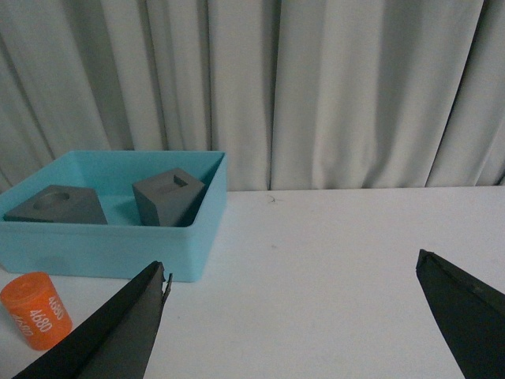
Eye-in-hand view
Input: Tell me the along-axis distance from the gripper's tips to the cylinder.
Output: 0.149 metres.
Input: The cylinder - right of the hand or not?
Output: No.
